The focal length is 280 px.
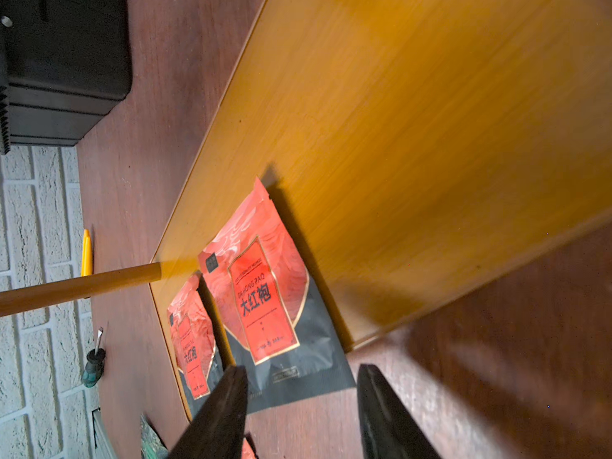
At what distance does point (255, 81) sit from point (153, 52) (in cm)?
15.6

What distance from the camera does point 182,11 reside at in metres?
0.191

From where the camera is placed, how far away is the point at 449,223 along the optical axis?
0.268 ft

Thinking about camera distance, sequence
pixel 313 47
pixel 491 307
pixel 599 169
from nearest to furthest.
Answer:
pixel 599 169
pixel 491 307
pixel 313 47

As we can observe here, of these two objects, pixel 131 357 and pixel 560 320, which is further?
pixel 131 357

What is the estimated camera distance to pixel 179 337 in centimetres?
21.1

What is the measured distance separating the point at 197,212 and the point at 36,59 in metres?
0.192

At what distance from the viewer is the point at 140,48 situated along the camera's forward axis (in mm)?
249

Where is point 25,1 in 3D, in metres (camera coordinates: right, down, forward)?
(-0.221, -0.167, 0.213)

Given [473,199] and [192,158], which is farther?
[192,158]

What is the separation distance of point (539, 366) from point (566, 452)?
2.1 cm

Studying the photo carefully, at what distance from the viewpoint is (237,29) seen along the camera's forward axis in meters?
0.148

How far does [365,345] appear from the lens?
111 millimetres

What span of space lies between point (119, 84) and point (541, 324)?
354 mm

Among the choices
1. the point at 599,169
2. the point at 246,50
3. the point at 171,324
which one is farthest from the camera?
the point at 171,324

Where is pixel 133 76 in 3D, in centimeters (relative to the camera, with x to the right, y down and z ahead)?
(-17.1, -14.1, 27.2)

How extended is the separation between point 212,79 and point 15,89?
8.44 inches

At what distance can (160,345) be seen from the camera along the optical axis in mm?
289

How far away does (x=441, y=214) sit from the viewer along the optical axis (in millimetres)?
82

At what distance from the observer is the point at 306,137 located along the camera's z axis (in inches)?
4.55

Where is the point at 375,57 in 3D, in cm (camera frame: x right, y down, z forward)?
(2.3, -5.3, 9.1)

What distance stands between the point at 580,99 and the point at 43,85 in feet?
1.184
